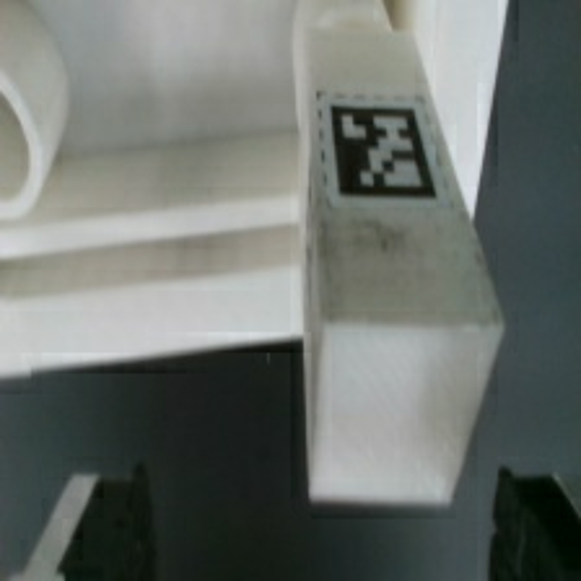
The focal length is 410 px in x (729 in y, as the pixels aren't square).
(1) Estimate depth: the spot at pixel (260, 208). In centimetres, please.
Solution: Maybe 15.4 centimetres.
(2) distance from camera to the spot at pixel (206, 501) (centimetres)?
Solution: I'd say 25.1 centimetres.
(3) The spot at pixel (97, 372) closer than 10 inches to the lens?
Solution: Yes.
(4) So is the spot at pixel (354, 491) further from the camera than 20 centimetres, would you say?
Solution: No.
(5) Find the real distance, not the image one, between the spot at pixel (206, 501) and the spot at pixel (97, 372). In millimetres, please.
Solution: Somewhere around 80 millimetres.
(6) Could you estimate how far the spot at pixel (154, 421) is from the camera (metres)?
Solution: Depth: 0.223 metres.
